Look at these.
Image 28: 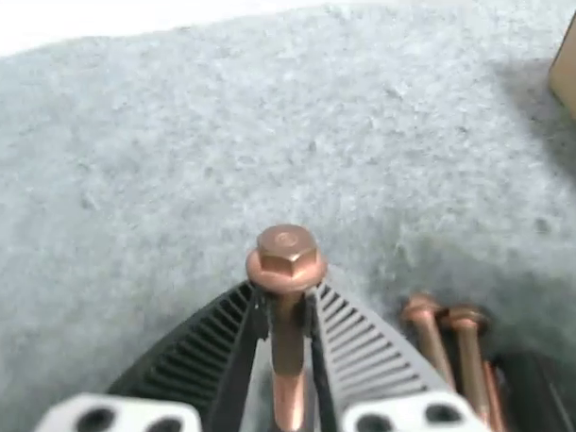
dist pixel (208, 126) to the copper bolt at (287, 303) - 8.4 in.
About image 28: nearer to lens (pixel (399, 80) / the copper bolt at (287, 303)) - The copper bolt at (287, 303).
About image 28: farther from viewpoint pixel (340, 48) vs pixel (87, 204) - Pixel (340, 48).
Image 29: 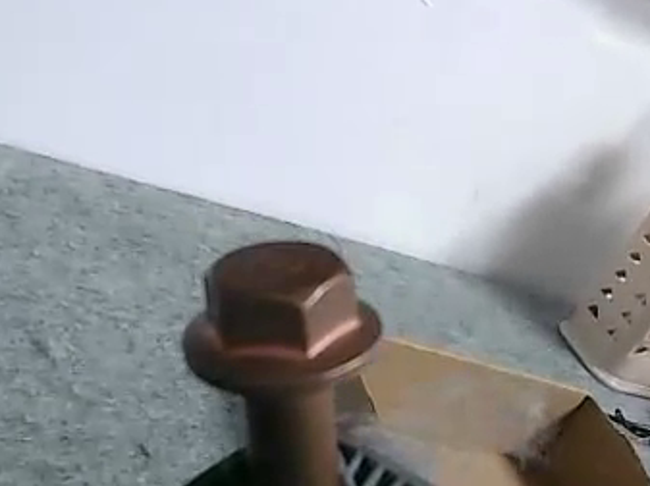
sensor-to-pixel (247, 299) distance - 3.6 in.
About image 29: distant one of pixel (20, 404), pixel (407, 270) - Pixel (407, 270).
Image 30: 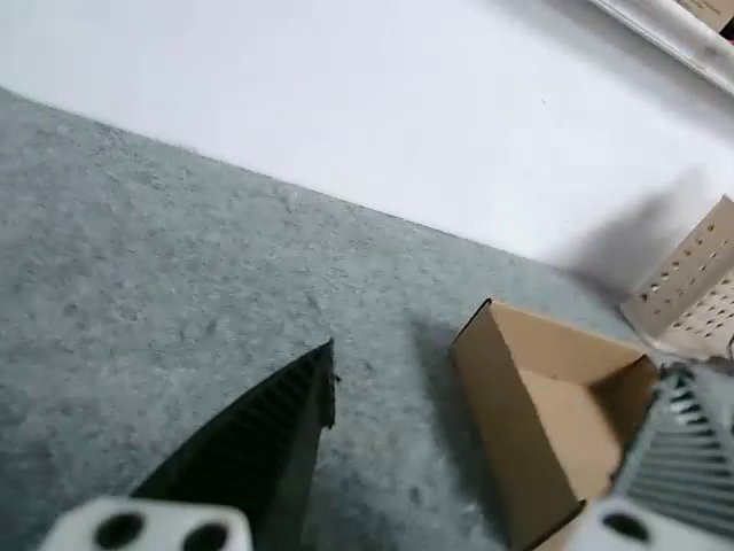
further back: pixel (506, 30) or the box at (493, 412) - Pixel (506, 30).
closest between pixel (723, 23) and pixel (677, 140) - Pixel (723, 23).
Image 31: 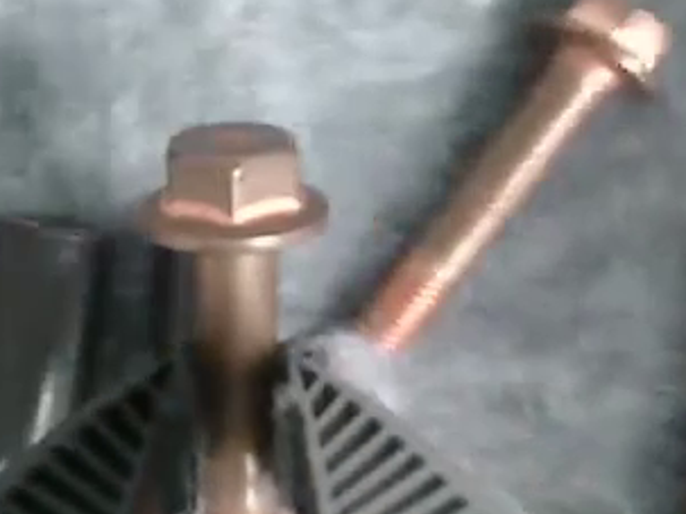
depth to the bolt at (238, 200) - 4.1 in.
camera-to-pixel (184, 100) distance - 5.9 in.
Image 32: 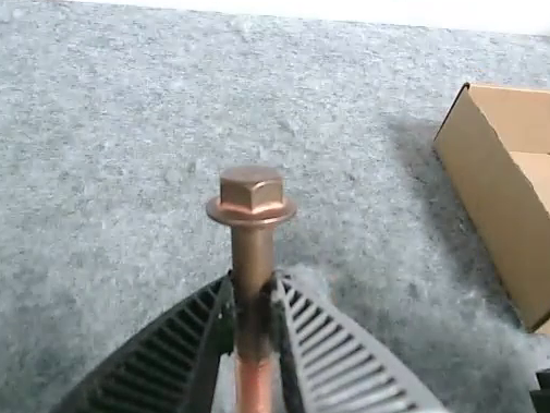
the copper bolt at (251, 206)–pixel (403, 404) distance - 2.1 in.
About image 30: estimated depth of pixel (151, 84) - 15.2 in.
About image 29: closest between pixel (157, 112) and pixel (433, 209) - Pixel (157, 112).
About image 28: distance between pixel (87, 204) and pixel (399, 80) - 8.9 in.
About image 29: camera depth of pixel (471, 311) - 22.5 in.
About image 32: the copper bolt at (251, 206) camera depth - 4.5 in.
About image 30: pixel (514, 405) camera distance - 11.2 in.
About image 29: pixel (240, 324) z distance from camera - 3.7 in.
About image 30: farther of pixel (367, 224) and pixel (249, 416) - Pixel (367, 224).
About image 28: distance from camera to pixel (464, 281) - 7.9 in.
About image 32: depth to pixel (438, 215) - 11.3 in.
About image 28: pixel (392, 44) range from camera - 13.3 in.
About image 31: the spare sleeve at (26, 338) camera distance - 5.4 in.
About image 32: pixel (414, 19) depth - 18.6 in.
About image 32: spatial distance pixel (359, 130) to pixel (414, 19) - 7.9 in.
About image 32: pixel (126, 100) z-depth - 12.2 in.
